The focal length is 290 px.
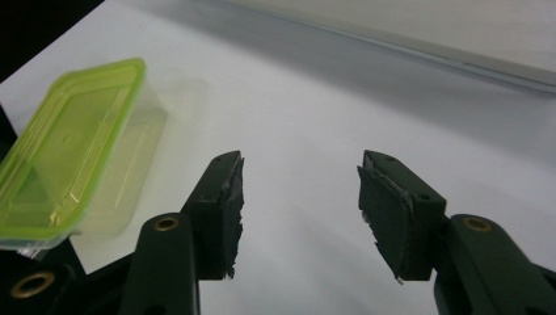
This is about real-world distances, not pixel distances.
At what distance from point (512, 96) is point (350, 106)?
3.79 inches

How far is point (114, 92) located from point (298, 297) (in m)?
0.206

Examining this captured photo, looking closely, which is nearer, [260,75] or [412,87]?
[412,87]

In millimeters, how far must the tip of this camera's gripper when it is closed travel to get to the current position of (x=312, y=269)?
76

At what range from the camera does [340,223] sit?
169mm

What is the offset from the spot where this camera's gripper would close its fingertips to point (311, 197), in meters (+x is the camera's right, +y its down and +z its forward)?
(0.013, 0.019, 0.070)

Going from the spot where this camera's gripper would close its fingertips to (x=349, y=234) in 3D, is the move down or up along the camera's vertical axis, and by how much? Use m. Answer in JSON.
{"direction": "down", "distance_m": 0.038}

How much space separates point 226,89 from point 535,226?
23.1 cm

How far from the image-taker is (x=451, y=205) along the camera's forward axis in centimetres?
15.5

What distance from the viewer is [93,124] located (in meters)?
0.217

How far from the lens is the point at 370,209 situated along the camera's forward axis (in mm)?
98

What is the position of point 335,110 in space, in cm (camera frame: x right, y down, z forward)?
(4.2, -3.4, 20.9)

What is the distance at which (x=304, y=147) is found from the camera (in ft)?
0.663

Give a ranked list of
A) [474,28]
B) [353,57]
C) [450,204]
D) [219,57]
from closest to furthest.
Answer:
[450,204], [474,28], [353,57], [219,57]

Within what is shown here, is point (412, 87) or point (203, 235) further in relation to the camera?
point (412, 87)

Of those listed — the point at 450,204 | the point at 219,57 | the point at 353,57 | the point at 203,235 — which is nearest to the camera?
the point at 203,235

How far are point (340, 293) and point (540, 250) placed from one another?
0.097 meters

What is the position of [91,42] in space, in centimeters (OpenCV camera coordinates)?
(-25.9, -15.9, 39.4)

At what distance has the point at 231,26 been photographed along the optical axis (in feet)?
0.996

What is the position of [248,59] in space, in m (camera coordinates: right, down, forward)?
(-0.027, -0.092, 0.269)

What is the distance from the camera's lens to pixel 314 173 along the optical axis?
190mm

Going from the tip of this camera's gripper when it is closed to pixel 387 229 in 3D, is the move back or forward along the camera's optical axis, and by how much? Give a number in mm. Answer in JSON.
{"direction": "back", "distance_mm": 29}

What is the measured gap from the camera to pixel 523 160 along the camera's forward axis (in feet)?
0.506

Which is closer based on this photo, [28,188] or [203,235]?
[203,235]

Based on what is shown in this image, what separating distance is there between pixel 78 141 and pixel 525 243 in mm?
286

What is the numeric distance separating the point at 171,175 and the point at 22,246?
0.099 metres

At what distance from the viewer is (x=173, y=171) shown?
23.0 centimetres
